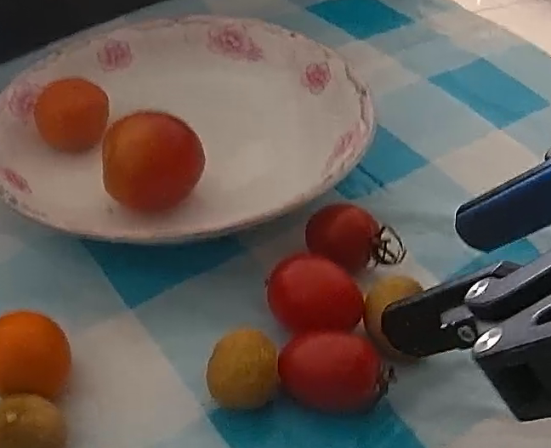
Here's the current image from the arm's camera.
Question: Estimate depth: the spot at pixel (314, 121).
Answer: Approximately 32 cm.

Question: Could you estimate how far the spot at pixel (115, 284) is from the camera?
Answer: Approximately 25 cm.

Question: What's the z-distance of the spot at pixel (302, 404) from the camera?
Answer: Approximately 21 cm.

Question: Tell me the distance between the camera and the spot at pixel (537, 441).
Answer: Approximately 21 cm.

Question: How much distance separates the camera from the spot at pixel (488, 211)?
Answer: Approximately 21 cm.

Question: Tell me how far it is between the spot at pixel (314, 121) and the spot at pixel (115, 284).
Answer: Approximately 13 cm.

Question: Estimate the extra distance from the camera to the spot at pixel (130, 423) compared with the spot at pixel (513, 331).
Answer: Approximately 8 cm.

Question: Please give distance of the spot at pixel (488, 211) from the spot at pixel (130, 423).
Answer: Approximately 14 cm.

